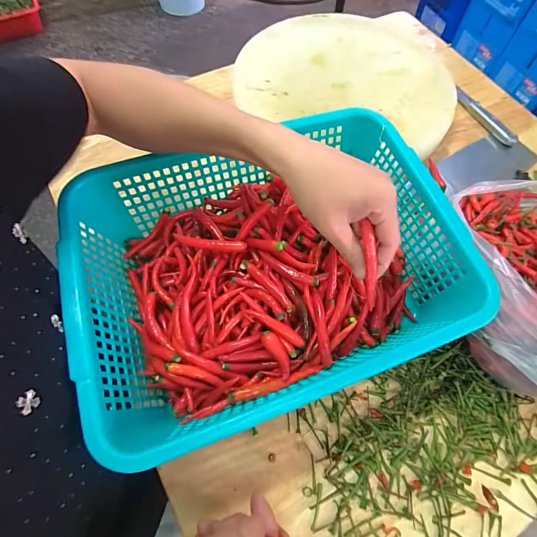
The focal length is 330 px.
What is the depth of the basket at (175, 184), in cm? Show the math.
Opposite edges: (69, 377), (459, 216)
Physical size ≈ 47.5 cm
Size in pixels = sqrt((459 - 69)^2 + (377 - 216)^2) = 422 px
Depth = focal length * physical size / size in pixels = 330 * 47.5 / 422 = 37.1 cm
